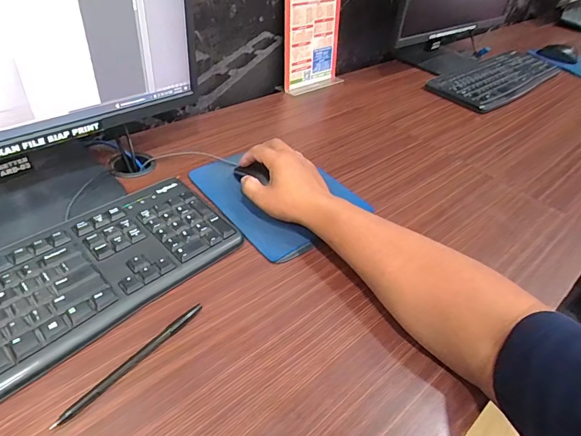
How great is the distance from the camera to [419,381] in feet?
1.217

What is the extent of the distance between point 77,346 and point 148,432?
0.339 ft

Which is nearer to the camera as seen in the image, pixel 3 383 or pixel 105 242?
pixel 3 383

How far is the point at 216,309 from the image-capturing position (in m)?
0.402

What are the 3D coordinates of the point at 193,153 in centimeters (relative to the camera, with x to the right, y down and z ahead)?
(-14.8, -9.9, 61.0)

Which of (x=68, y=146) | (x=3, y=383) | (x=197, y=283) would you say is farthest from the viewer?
(x=68, y=146)

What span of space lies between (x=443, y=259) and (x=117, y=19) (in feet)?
1.471

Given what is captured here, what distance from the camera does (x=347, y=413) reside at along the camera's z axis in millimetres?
341

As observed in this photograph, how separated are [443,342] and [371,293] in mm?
91

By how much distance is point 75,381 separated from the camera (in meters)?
0.333

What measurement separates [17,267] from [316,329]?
306mm

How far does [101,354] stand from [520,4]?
1808mm

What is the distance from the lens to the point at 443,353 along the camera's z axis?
36.7 centimetres

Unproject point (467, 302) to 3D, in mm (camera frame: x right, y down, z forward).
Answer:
(156, 75, 350)

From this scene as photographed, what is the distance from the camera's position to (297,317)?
16.35 inches

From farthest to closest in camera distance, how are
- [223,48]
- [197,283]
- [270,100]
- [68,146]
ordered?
1. [270,100]
2. [223,48]
3. [68,146]
4. [197,283]

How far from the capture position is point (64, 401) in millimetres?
320

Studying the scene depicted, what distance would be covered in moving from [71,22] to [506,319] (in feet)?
1.705

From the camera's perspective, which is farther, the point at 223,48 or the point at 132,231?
the point at 223,48

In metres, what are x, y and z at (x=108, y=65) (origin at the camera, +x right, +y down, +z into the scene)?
(-0.218, -0.183, 0.475)

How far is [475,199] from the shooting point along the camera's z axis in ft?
2.060

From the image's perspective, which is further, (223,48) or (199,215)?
(223,48)

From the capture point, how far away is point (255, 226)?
1.635 feet
